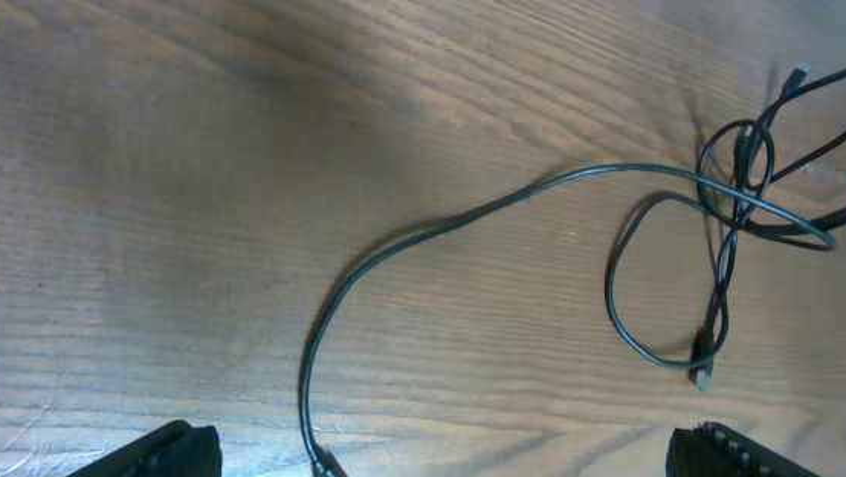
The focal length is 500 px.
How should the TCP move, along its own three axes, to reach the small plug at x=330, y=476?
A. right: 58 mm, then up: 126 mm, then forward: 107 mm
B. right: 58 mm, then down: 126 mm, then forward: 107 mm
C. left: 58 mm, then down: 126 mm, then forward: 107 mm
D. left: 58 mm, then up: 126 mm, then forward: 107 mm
C.
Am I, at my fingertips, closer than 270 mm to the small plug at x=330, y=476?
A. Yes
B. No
A.
